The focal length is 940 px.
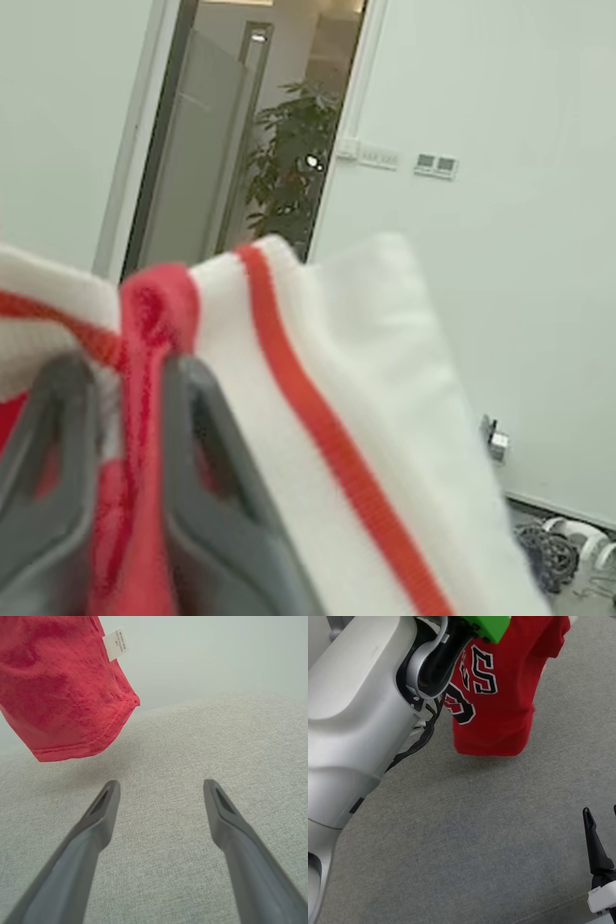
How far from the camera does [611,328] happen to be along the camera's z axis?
3577mm

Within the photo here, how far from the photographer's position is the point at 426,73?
150.31 inches

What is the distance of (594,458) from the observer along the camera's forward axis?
11.876ft

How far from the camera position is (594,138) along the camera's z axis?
3.597 m

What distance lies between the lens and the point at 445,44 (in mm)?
3809
